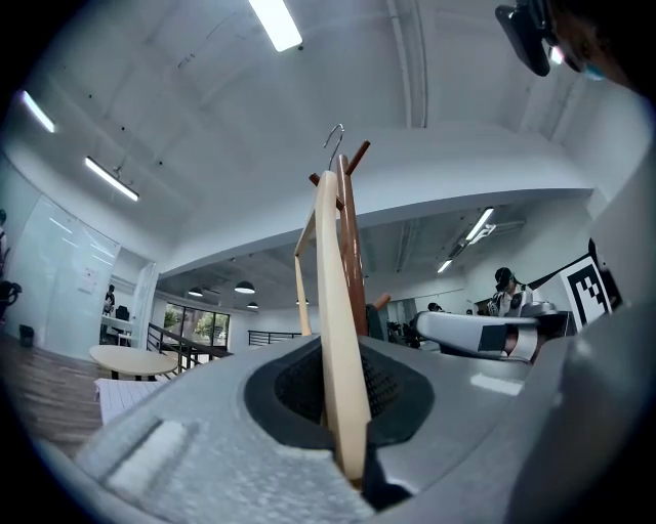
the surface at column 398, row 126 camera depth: 1.57 m.
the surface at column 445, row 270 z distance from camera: 5.38 m.
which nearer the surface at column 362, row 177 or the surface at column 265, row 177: The surface at column 362, row 177.
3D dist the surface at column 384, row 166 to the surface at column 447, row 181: 0.63 m.
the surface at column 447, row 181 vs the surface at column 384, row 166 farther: The surface at column 384, row 166.
